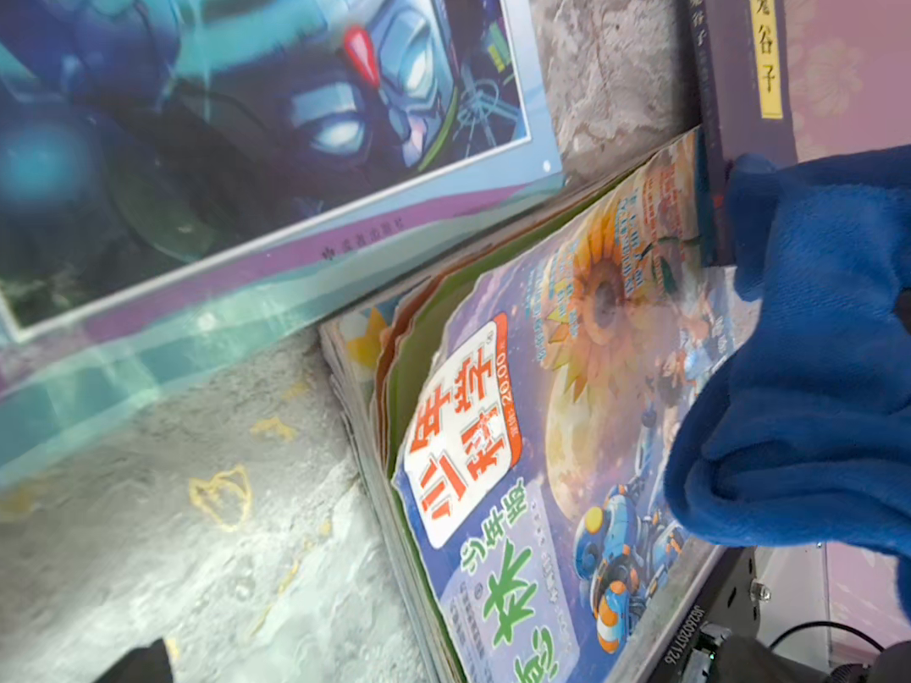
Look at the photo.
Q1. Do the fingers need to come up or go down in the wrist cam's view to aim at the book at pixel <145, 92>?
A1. Up

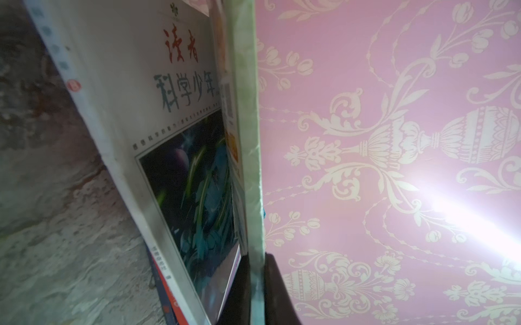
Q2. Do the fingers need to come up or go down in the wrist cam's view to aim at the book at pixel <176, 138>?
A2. Up

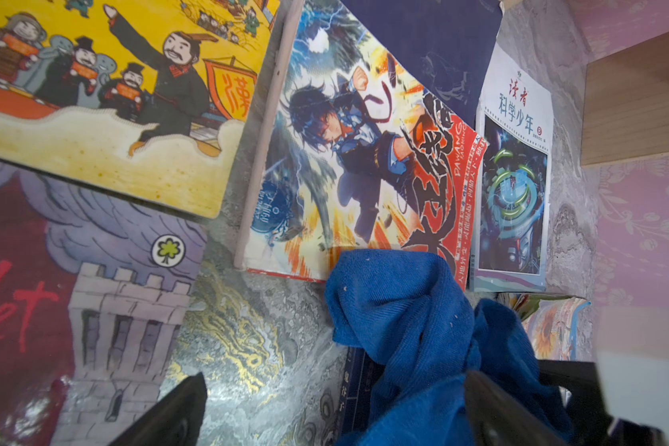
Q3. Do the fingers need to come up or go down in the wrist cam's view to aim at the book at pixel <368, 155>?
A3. Up

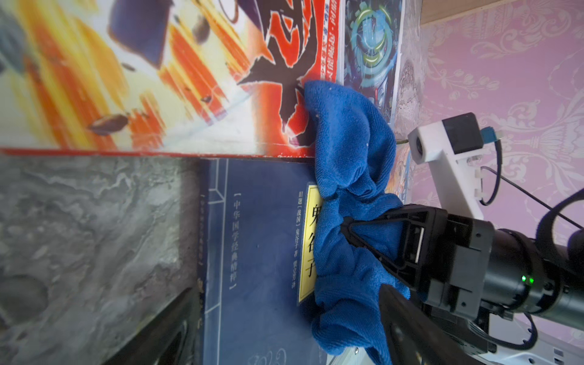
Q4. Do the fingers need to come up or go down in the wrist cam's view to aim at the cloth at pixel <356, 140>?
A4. Up

